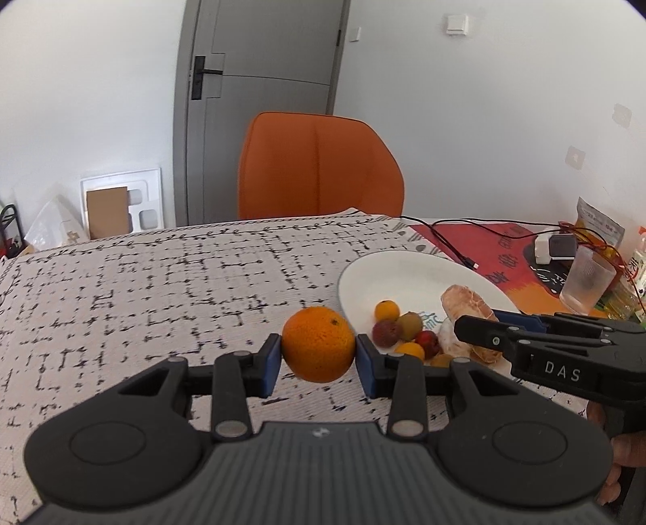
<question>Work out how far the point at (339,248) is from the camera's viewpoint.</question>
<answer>0.407 m</answer>
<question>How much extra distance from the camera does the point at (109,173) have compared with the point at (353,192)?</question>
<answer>0.408 m</answer>
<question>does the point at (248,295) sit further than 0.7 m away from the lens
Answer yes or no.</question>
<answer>No</answer>
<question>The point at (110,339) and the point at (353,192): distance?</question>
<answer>0.714 m</answer>
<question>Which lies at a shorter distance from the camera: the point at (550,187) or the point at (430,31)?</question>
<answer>The point at (550,187)</answer>
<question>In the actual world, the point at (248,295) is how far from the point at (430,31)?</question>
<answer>1.229 m</answer>
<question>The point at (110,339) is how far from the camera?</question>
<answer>0.216 m</answer>
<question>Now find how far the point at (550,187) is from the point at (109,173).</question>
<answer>1.859 m</answer>
